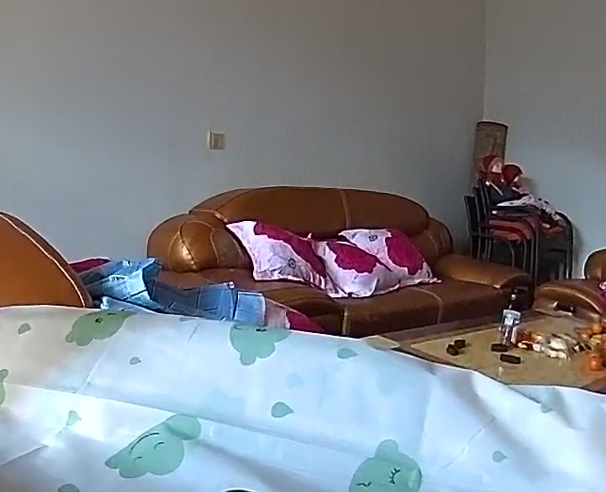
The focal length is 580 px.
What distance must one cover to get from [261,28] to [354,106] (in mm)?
824

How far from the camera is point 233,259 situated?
257.0 cm

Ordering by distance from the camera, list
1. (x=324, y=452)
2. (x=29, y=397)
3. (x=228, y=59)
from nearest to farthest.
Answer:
(x=324, y=452) → (x=29, y=397) → (x=228, y=59)

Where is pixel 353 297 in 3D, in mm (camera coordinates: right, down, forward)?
(226, 229, 2593)

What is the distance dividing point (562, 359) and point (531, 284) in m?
1.885

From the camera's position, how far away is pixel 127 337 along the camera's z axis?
420 millimetres

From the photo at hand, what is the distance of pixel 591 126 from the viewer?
12.909 feet

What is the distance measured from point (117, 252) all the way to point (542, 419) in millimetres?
2611

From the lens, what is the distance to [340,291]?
2.621 meters

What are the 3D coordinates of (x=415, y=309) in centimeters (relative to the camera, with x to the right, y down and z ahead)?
(52.3, 28.4, 265.2)

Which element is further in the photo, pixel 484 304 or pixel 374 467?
pixel 484 304

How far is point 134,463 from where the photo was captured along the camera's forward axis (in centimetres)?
32.4

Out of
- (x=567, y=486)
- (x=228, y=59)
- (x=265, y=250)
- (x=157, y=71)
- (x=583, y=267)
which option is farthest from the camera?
(x=583, y=267)

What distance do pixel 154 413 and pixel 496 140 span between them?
15.049ft

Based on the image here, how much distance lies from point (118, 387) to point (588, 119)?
4380mm

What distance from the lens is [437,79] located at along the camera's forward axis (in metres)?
4.198

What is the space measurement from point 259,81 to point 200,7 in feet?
1.780

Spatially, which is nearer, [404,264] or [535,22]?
[404,264]

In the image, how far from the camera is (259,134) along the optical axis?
10.543ft

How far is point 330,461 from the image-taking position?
12.94 inches

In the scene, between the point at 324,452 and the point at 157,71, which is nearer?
the point at 324,452

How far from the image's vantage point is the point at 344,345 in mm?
387

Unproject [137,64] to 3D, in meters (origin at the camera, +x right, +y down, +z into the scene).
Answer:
(-0.778, -0.938, 2.706)
